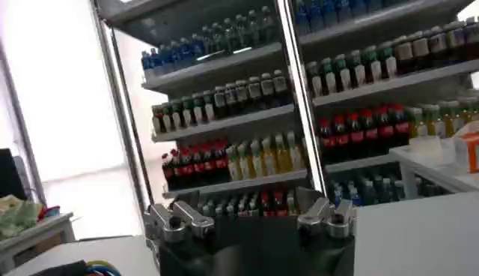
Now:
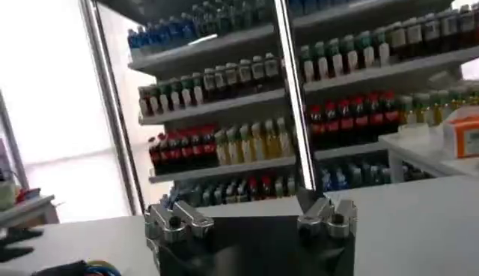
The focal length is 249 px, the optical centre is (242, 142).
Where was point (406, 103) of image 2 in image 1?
[416, 115]
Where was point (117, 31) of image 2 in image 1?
[131, 53]
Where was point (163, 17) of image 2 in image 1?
[175, 39]
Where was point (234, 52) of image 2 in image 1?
[244, 69]
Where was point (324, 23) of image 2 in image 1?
[330, 39]
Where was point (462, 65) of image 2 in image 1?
[471, 75]
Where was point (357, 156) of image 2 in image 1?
[368, 169]
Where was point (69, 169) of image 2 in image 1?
[85, 185]
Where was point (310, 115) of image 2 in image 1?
[319, 129]
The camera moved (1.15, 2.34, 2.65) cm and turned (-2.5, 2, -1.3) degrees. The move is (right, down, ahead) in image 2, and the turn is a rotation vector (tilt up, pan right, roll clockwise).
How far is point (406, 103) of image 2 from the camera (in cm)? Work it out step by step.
Match in image 1: (416, 115)
Lens distortion: small
Without the rotation = (416, 115) rotated by (2.5, -2, 1.3) degrees = (405, 109)
Parallax in y = 109 - 103 = 6 px, too small to triangulate
Depth ≈ 119.6 cm
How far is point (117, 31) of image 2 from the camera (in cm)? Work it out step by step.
Match in image 1: (131, 53)
Lens distortion: small
Without the rotation = (131, 53) rotated by (2.5, -2, 1.3) degrees = (121, 36)
Parallax in y = 36 - 31 = 5 px, too small to triangulate
Depth ≈ 207.0 cm
